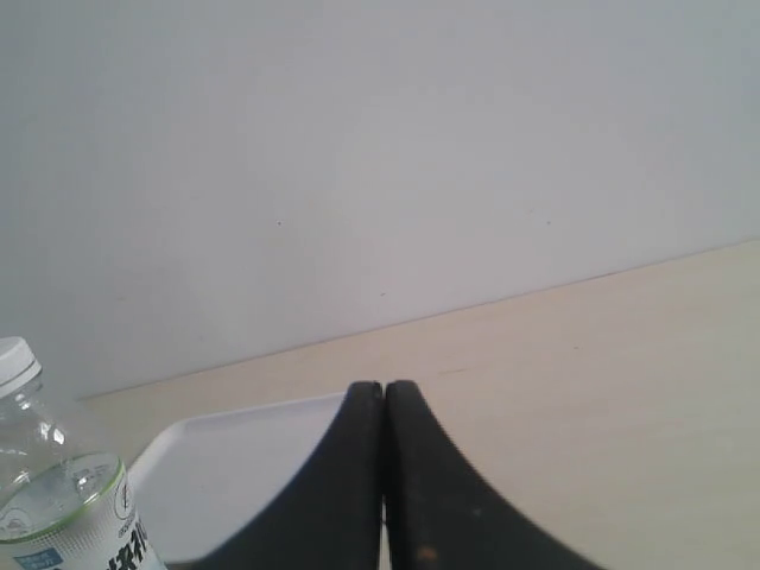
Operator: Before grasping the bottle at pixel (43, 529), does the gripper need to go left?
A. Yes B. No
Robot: A.
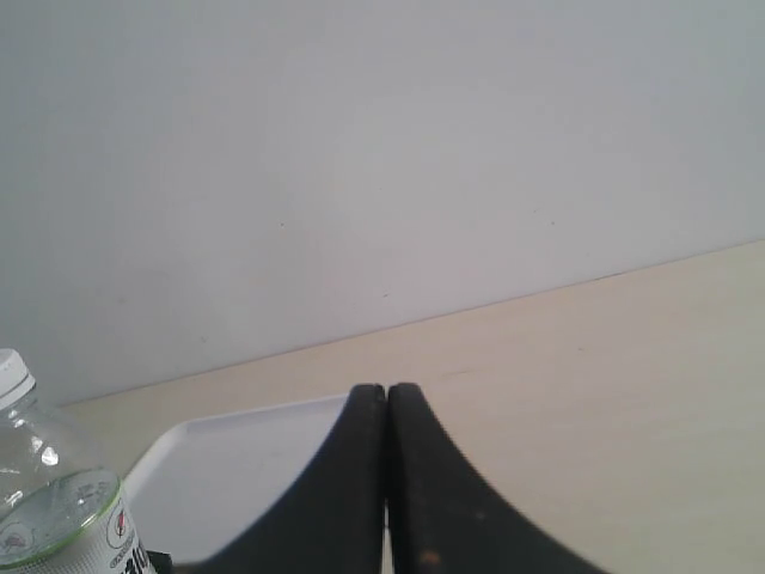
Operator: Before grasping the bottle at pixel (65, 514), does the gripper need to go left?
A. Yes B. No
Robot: A.
